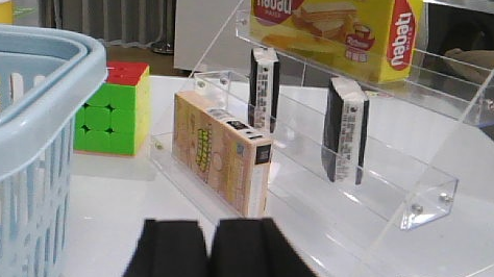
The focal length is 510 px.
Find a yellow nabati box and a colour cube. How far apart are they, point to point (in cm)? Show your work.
Yellow nabati box: pixel (345, 17), depth ≈ 46.0 cm
Colour cube: pixel (114, 120), depth ≈ 59.3 cm
Offset across the image ≈ 24.7 cm
Depth offset = 59.3 - 46.0 = 13.3 cm
Straight-line distance = √(offset across the image² + depth offset²) = √(24.7² + 13.3²) = 28.1 cm
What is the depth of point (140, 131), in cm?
62.3
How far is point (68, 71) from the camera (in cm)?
30.0
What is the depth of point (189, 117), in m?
0.554
